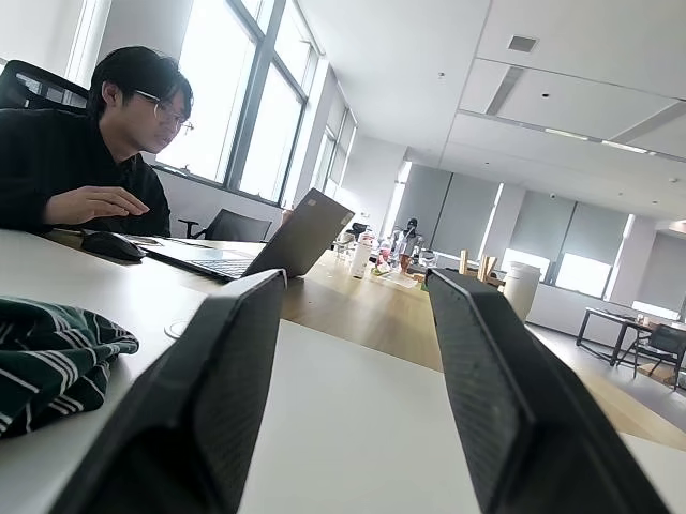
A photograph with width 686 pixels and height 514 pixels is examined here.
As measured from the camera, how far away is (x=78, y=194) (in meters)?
0.655

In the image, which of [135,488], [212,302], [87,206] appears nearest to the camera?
[135,488]

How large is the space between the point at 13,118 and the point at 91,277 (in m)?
0.592

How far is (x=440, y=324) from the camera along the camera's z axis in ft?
0.295

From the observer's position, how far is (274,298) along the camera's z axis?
9.4 cm

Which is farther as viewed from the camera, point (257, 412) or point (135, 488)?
point (257, 412)

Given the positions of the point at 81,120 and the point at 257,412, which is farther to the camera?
the point at 81,120

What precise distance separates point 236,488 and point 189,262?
75.0 centimetres

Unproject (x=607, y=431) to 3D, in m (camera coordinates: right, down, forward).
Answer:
(0.040, 0.025, 0.050)

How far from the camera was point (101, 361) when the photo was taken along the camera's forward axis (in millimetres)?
226

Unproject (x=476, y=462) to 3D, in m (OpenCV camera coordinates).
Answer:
(0.027, 0.040, 0.068)

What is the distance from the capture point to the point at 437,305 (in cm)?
9.1

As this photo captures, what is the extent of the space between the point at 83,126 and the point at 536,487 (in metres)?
1.105

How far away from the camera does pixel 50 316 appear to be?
225mm

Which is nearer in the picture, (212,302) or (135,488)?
(135,488)

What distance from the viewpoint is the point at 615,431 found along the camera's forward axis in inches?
1.98

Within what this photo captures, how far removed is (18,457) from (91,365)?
0.061 metres

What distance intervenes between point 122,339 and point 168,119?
784 mm

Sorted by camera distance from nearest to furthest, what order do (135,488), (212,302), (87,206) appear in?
(135,488), (212,302), (87,206)

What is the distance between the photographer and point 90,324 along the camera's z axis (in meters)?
0.254

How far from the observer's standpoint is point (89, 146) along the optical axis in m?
0.818

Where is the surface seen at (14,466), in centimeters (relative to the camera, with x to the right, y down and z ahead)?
(-17.0, 9.9, 16.1)

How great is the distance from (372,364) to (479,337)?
37.5 centimetres
